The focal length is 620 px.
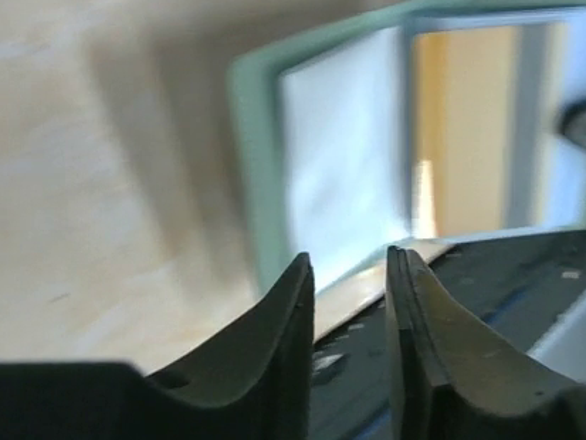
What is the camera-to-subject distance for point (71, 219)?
0.203 metres

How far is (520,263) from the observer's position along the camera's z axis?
388 mm

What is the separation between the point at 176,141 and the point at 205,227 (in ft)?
0.116

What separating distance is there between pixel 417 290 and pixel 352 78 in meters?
0.096

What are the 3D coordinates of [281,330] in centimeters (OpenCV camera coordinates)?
(-0.1, 1.7, 9.8)

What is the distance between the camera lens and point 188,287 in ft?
0.779

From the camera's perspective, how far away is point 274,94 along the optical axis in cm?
17.6

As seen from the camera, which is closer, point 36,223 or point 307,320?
point 307,320

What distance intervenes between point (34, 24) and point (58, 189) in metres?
0.050

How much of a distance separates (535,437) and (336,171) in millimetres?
161

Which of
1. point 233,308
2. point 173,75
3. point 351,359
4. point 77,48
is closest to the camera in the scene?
point 77,48

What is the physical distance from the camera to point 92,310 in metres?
0.216

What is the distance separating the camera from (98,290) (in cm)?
21.5

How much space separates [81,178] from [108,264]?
0.032 meters

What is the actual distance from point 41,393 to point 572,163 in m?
0.235

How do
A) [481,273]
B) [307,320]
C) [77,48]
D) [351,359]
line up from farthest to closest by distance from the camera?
[481,273] → [351,359] → [77,48] → [307,320]

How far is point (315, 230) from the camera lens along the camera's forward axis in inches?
8.06

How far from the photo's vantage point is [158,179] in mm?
218

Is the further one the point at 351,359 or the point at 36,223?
the point at 351,359

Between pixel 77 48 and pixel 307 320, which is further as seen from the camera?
pixel 77 48

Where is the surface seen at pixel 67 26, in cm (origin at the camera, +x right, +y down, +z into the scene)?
(-6.7, -5.8, 18.7)

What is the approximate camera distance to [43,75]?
0.187 metres

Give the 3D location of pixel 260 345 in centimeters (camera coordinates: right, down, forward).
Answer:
(-0.4, 1.8, 9.1)
